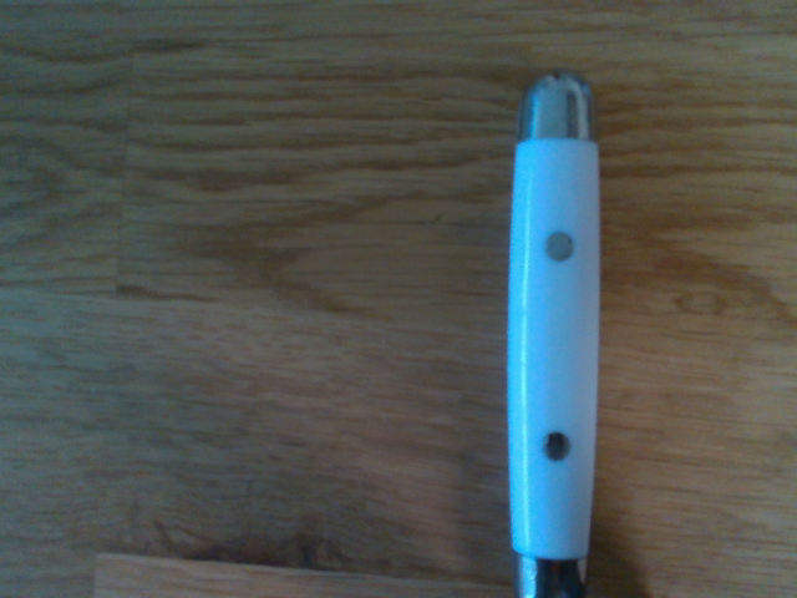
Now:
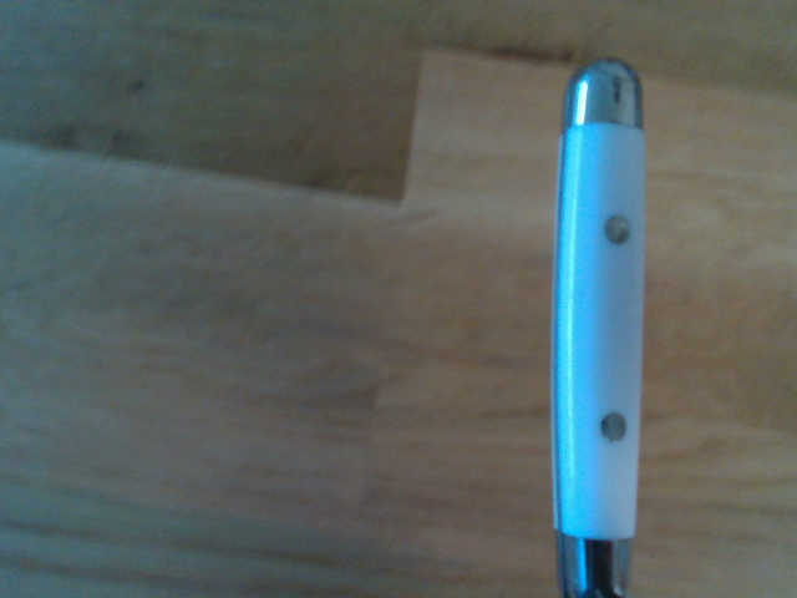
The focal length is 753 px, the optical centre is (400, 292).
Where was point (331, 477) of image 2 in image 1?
out of view
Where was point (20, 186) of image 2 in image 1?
out of view
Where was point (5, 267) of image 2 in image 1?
out of view
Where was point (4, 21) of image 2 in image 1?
out of view
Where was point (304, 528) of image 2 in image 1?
out of view
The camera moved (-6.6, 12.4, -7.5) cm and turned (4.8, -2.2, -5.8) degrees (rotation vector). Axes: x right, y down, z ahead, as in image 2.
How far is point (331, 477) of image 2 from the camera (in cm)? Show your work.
Match in image 1: out of view, so can't triangulate
Depth by eye: about 20.7 cm
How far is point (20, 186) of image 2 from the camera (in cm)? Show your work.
Match in image 1: out of view, so can't triangulate
Depth by eye: about 21.8 cm
